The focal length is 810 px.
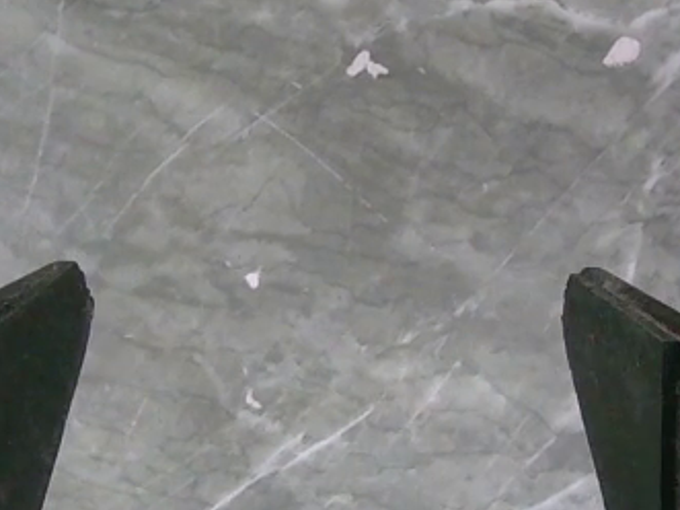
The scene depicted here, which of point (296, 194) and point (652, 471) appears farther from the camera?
point (296, 194)

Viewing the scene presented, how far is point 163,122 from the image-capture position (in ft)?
0.73

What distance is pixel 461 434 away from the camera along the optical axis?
0.798ft

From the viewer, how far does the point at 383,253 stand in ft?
0.76

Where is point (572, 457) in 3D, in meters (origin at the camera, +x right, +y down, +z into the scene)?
(0.070, 0.060, 0.246)

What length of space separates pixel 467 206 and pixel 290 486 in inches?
3.82

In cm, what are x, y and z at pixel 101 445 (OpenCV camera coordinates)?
(-6.9, 5.4, 24.0)

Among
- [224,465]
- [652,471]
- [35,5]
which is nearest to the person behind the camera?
[652,471]

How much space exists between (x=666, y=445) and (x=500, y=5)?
0.15m

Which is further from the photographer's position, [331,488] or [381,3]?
[331,488]

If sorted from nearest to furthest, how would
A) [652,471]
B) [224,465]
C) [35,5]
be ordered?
[652,471]
[35,5]
[224,465]

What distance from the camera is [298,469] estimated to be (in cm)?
24.3

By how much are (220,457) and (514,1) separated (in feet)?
0.51

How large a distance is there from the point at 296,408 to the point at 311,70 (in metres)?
0.10

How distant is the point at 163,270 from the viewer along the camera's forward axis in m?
0.23

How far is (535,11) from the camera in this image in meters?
0.22

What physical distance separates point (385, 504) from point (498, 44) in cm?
13.8

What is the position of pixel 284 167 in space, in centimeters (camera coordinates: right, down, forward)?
(-1.5, -2.5, 22.6)

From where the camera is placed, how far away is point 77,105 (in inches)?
8.69

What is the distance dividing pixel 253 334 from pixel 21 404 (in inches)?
4.57

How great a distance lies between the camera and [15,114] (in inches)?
8.69

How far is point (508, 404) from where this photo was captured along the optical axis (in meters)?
0.24
